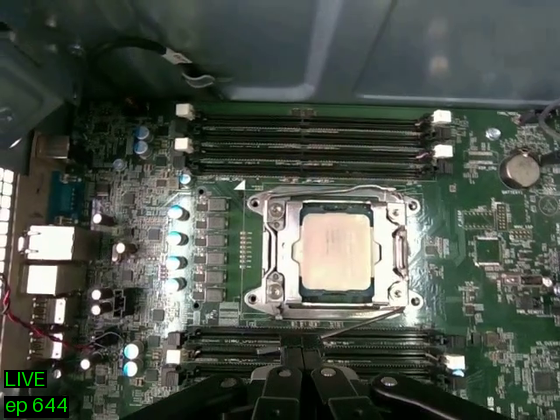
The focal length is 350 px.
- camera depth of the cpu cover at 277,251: 19.8 centimetres
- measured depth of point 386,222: 19.9 centimetres
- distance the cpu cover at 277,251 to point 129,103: 12.0 centimetres
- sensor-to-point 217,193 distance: 20.6 centimetres
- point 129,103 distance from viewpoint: 19.7 centimetres
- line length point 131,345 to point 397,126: 19.7 centimetres
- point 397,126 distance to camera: 20.8 centimetres
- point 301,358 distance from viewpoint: 13.2 centimetres
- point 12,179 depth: 16.6 centimetres
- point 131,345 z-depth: 18.7 centimetres
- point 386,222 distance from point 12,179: 19.5 centimetres
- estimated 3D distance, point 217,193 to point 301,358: 11.0 centimetres
